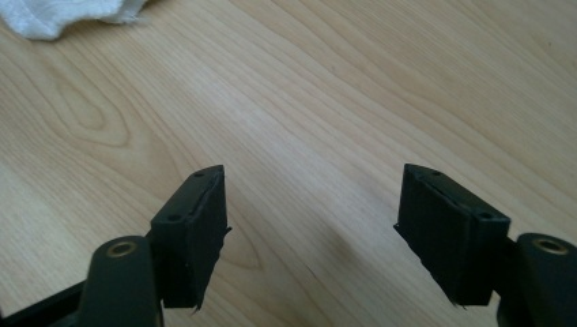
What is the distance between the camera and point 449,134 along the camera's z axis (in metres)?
0.157

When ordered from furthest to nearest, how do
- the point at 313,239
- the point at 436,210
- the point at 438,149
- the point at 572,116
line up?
the point at 572,116
the point at 438,149
the point at 313,239
the point at 436,210

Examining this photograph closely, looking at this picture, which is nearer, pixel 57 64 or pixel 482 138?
pixel 57 64

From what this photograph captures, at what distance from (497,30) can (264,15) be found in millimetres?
160

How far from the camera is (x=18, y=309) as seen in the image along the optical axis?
9.7 cm

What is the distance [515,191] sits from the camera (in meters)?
0.149

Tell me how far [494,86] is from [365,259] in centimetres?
13.8

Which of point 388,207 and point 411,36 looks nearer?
point 388,207

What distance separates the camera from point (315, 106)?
150 mm

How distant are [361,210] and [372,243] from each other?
0.048ft

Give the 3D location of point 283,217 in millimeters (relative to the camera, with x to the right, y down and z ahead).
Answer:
(-2, 23, 124)

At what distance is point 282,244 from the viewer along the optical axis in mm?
120

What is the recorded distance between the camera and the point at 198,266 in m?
0.068

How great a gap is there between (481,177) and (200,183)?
0.139 meters

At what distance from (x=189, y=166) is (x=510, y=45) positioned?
21.9 centimetres

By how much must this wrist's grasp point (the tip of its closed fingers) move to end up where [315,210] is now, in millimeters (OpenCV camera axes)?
(3, 14, 15)

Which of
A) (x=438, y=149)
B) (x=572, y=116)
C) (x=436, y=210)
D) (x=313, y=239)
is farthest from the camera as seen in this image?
(x=572, y=116)

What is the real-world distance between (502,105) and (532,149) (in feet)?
0.097

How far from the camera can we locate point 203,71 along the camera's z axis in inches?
5.81

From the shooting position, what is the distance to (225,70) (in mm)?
150

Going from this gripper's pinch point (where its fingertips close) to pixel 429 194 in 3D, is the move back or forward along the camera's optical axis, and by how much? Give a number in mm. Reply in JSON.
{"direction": "back", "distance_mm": 32}

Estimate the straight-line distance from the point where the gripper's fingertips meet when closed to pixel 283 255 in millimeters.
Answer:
32

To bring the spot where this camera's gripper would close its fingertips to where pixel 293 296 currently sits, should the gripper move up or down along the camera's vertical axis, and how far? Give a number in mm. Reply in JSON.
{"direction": "down", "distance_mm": 44}

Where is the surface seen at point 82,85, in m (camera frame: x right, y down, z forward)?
(-0.094, -0.036, 0.134)

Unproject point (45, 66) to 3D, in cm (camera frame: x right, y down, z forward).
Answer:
(-11.1, -4.5, 13.5)

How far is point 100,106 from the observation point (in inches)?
5.15

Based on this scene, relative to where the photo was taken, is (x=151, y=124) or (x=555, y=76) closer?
(x=151, y=124)
